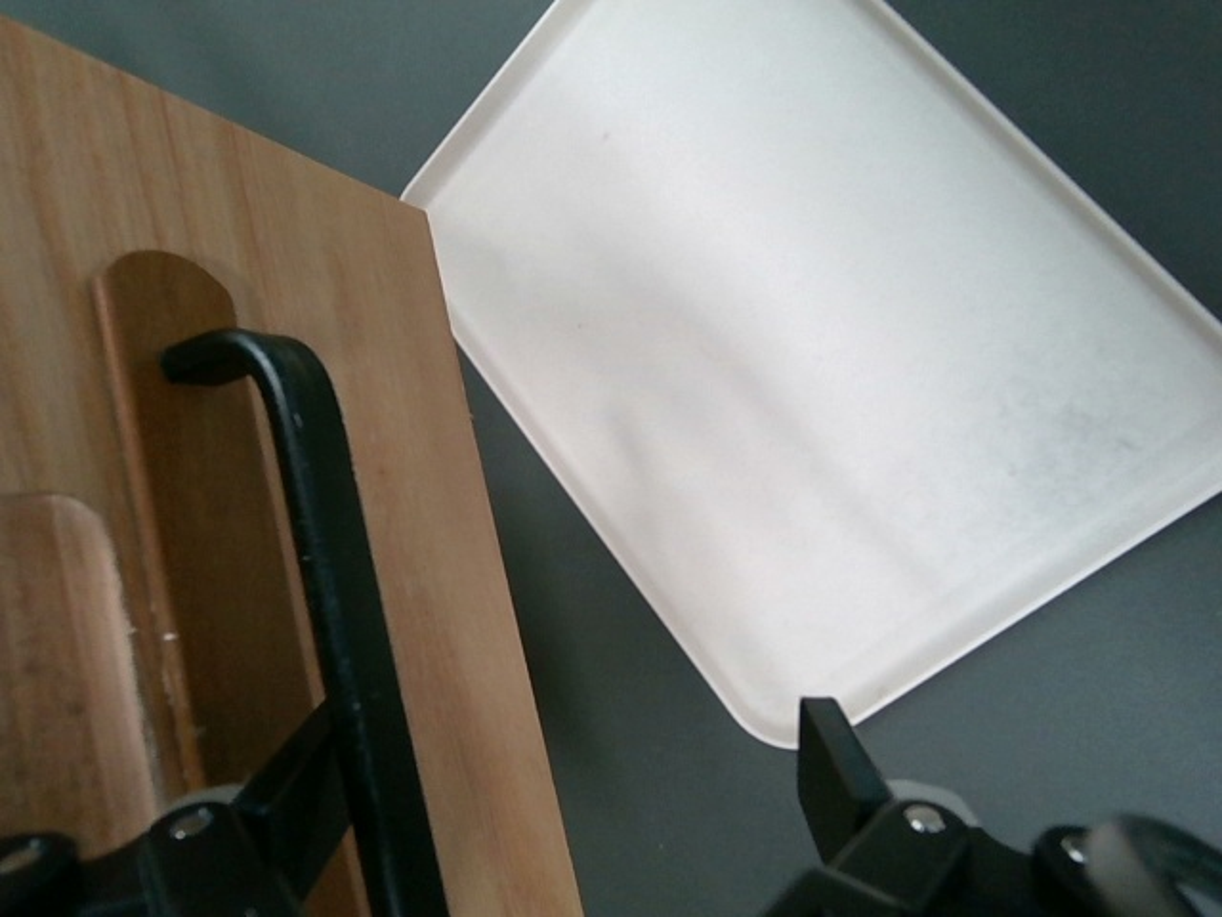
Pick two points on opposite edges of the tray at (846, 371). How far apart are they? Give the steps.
Physical span ≈ 27.3 cm
Edge pixels: (565, 484), (1028, 143)
Apparent span = sqrt((1028 - 565)^2 + (484 - 143)^2) = 575 px
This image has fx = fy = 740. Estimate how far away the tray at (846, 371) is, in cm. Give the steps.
Depth = focal length * physical span / apparent span = 740 * 27.3 / 575 = 35.1 cm
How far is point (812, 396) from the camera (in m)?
0.36
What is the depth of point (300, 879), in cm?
11.2
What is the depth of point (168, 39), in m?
0.52
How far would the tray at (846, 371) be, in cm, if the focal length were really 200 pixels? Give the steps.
Depth = focal length * physical span / apparent span = 200 * 27.3 / 575 = 9.5 cm
